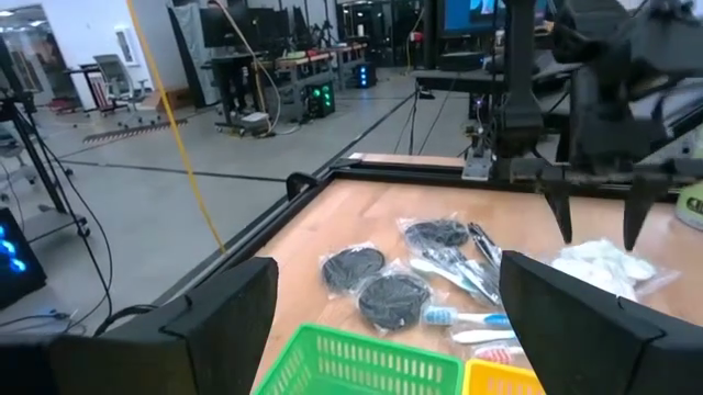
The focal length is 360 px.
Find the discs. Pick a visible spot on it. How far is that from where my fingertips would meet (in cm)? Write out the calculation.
Where the fingertips would meet: pixel (387, 263), depth ~ 11.0 cm
Discs: pixel (394, 296), depth ~ 42.4 cm
Forward = object depth - fingertip depth = 42.4 - 11.0 = 31.4 cm
Right of the fingertips ~ 3.8 cm
Down from the fingertips ~ 9.5 cm
Straight-line distance = sqrt(forward**2 + right**2 + down**2) = sqrt(31.4**2 + 3.8**2 + 9.5**2) = 33.0 cm
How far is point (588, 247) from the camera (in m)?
0.464
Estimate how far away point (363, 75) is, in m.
5.839
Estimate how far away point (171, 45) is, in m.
5.482
